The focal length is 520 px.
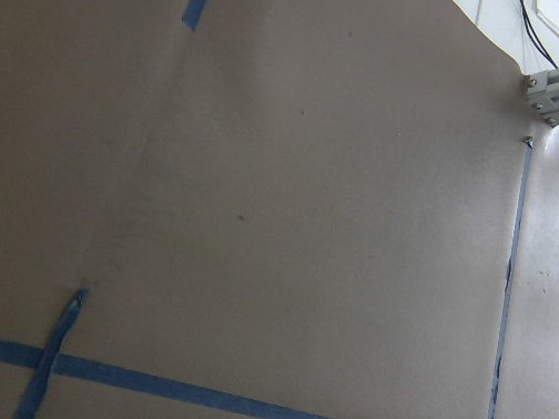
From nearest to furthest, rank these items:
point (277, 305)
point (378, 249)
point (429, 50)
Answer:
point (277, 305) < point (378, 249) < point (429, 50)

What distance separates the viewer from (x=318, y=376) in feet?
1.162

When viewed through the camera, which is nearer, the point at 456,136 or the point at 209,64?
the point at 209,64

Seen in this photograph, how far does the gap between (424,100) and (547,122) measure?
0.222 meters

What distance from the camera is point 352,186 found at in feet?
1.282

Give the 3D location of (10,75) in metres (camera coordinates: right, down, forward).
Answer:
(-0.131, -0.065, 0.255)

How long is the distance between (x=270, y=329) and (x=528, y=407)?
1.120 ft

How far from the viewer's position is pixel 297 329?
1.139 feet

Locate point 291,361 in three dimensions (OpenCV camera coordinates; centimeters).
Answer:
(0.8, 10.2, 34.2)

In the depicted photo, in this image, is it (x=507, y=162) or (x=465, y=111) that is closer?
(x=465, y=111)

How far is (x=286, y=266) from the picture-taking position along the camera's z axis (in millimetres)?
346

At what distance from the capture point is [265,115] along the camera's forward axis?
1.138ft

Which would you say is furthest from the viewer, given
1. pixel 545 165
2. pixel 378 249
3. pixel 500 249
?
pixel 545 165

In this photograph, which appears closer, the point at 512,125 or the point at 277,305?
the point at 277,305

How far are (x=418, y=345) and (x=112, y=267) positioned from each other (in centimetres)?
26.3

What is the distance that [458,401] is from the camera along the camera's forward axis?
44.7 cm

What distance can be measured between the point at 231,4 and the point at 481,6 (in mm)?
519

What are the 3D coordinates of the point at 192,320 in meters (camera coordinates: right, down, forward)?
(-0.051, 0.065, 0.301)

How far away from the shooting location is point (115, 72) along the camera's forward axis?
0.287 metres

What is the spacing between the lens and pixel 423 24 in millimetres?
461

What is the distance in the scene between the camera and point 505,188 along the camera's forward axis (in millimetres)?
524

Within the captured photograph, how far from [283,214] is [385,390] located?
164 millimetres

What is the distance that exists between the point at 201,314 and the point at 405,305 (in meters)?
0.186
